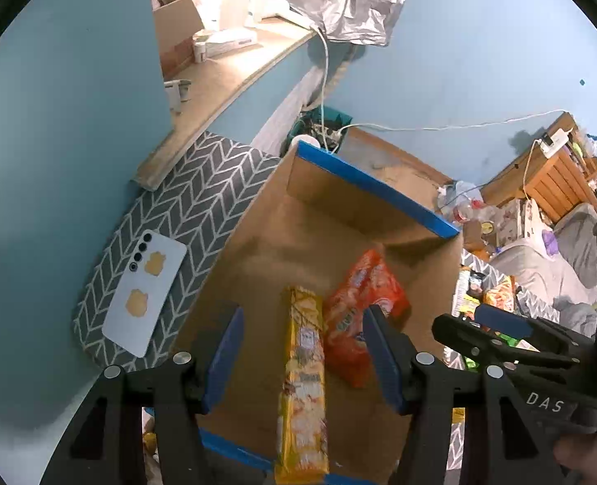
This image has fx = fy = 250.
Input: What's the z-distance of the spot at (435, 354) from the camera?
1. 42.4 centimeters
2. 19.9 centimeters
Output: 2. 19.9 centimeters
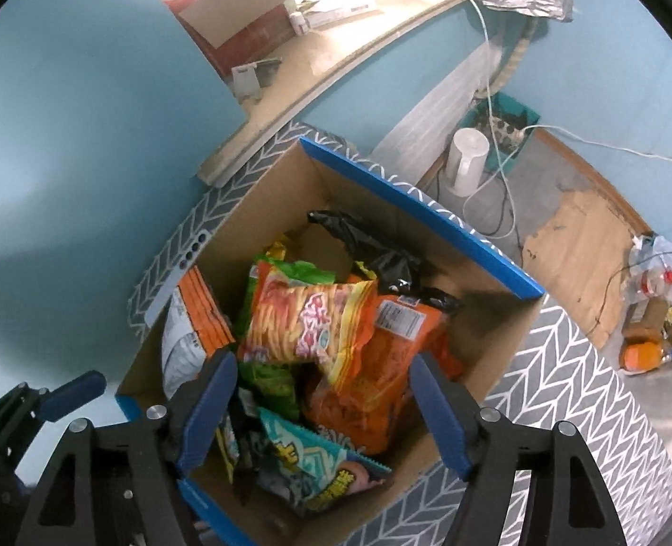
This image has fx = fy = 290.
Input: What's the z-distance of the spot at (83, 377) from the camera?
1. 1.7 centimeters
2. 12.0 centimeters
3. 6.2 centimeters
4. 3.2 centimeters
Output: 2. 12.0 centimeters
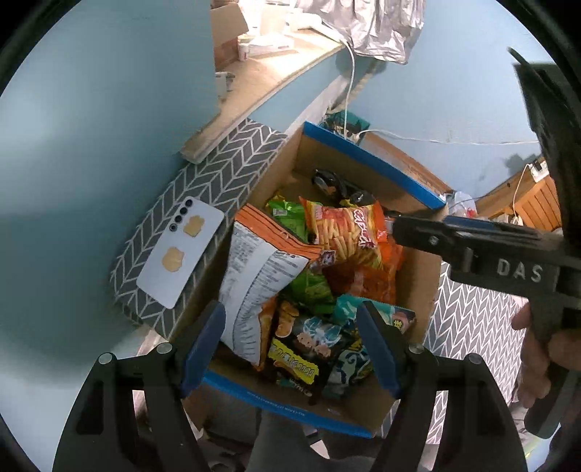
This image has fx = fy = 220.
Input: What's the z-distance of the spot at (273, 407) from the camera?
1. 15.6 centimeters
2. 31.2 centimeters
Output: 1. 15.6 centimeters
